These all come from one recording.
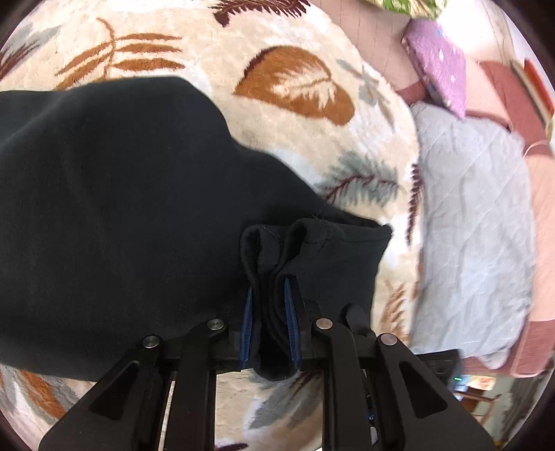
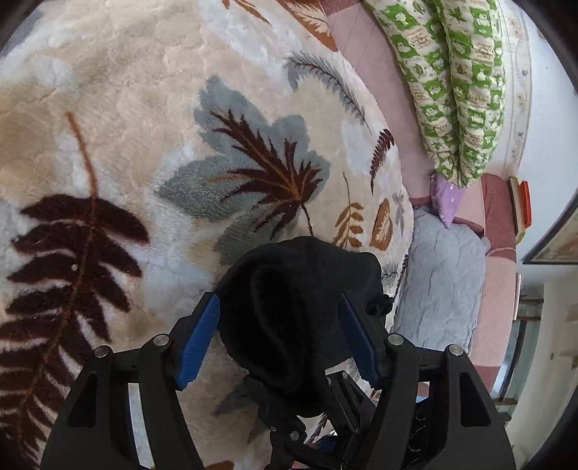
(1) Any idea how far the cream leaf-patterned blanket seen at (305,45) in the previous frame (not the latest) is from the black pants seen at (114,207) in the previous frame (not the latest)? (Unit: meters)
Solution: 0.265m.
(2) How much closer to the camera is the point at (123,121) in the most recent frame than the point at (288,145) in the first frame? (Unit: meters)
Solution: 0.083m.
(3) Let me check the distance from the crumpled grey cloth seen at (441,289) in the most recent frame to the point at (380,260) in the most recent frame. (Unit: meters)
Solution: 0.403m.
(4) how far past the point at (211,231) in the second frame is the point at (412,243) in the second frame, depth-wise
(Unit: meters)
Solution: 0.541m.
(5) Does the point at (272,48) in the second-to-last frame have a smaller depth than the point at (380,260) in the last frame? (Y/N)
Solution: Y.
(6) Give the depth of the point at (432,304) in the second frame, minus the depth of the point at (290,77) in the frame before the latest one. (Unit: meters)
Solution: 0.404m.
